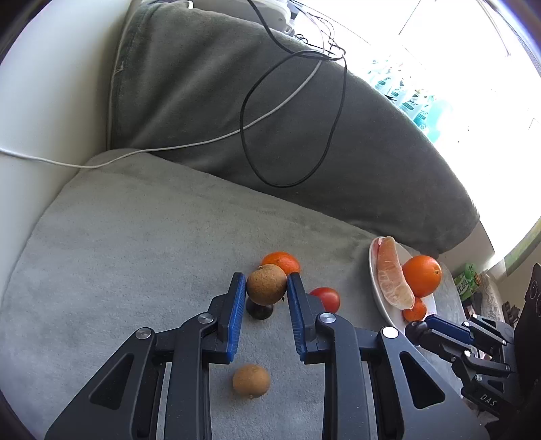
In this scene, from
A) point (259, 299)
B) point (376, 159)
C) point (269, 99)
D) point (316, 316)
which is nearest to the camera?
point (316, 316)

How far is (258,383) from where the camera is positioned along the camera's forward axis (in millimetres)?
107

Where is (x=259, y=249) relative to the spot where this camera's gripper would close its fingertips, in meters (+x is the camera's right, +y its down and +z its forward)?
(-0.007, -0.010, 0.080)

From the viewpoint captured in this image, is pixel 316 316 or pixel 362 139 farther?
pixel 362 139

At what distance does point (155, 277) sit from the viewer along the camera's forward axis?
0.476 feet

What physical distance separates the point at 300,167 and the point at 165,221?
0.184 m

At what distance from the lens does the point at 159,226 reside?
0.175 meters

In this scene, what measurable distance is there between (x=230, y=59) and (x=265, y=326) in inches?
10.24

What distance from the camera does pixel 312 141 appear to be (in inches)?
9.56

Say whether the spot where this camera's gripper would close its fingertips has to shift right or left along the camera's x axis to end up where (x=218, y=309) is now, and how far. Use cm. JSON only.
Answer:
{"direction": "left", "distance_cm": 2.1}

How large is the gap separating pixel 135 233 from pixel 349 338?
0.587ft

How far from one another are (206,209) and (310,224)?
13.7 centimetres

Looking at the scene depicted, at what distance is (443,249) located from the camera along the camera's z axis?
1.425 ft

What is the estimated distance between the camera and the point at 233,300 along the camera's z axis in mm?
89

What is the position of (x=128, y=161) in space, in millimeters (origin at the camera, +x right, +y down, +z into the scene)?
(-166, -76, 202)

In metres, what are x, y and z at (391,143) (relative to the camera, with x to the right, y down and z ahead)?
(0.175, -0.115, 0.238)

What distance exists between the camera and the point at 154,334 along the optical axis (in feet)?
0.211

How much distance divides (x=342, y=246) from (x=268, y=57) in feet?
0.832

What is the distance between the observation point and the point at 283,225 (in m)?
0.249

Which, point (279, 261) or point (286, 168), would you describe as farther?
point (286, 168)

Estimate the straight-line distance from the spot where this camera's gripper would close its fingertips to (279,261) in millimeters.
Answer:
46

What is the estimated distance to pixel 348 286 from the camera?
229 millimetres

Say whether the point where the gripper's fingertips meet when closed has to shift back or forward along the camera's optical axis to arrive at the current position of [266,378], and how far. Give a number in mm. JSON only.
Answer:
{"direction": "back", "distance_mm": 18}

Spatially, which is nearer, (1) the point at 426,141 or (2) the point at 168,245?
(2) the point at 168,245

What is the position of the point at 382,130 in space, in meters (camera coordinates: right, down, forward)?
(0.154, -0.126, 0.225)

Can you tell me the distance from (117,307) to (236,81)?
23.8cm

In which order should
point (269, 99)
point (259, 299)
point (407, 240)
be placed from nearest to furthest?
1. point (259, 299)
2. point (269, 99)
3. point (407, 240)
